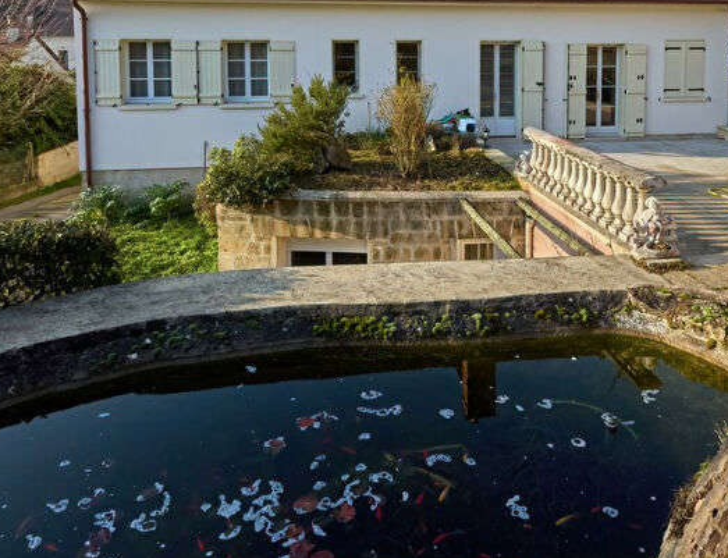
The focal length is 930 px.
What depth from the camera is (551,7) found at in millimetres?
18177

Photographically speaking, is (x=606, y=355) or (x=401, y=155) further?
(x=401, y=155)

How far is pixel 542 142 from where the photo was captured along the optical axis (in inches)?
488

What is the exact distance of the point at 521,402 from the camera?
5.95 meters

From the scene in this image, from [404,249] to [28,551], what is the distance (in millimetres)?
8653

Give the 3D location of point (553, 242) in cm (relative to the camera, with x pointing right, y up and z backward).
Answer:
(225, 42, -1096)

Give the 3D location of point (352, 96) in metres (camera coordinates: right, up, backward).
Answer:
(-0.19, 3.43, -17.79)

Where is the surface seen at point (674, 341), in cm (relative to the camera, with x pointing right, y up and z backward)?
(235, -47, -691)

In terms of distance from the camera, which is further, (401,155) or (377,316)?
(401,155)

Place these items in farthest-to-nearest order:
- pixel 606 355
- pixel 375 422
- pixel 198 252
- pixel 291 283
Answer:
pixel 198 252 > pixel 291 283 > pixel 606 355 > pixel 375 422

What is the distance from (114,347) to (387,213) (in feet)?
20.5

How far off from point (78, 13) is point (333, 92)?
593cm

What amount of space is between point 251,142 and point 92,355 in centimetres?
754

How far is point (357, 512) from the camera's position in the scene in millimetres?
4621

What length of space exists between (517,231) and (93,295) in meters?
6.25

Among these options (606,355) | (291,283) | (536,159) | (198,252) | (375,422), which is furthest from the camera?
(198,252)

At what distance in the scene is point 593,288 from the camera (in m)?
7.48

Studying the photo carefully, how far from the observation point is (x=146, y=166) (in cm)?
1744

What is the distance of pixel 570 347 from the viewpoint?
7.01 metres

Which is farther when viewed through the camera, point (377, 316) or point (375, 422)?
point (377, 316)

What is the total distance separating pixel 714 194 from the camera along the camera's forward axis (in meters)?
11.1

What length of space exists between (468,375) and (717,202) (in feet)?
19.2

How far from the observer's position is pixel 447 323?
23.6 feet
